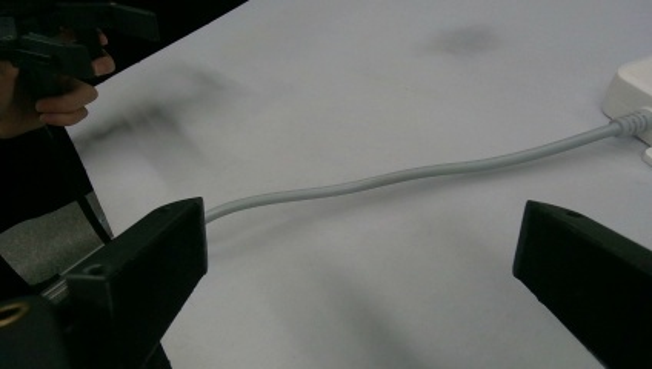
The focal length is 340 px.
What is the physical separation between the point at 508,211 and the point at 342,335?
114 millimetres

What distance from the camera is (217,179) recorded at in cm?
27.9

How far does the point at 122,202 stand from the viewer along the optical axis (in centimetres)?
29.5

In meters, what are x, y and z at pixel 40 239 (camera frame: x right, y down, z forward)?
(-1.170, 0.226, 1.364)

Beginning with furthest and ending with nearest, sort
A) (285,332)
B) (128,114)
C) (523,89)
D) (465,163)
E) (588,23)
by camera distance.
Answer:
(128,114), (588,23), (523,89), (465,163), (285,332)

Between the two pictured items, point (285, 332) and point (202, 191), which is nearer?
point (285, 332)

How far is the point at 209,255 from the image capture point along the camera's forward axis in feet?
0.747

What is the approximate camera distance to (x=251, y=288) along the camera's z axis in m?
0.202

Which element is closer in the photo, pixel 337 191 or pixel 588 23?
pixel 337 191

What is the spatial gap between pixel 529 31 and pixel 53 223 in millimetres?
1760

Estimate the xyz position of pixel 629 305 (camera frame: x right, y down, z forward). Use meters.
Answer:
(0.058, 0.023, 0.063)

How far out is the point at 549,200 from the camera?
18.4 cm

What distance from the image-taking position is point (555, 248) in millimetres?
80

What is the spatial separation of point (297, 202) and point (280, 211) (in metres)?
0.013

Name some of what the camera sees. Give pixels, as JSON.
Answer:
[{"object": "cable", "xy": [400, 177]}]

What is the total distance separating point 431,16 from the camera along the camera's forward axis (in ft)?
1.178

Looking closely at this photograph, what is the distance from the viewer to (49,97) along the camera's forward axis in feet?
1.048

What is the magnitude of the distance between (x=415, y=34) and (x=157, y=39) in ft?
0.848
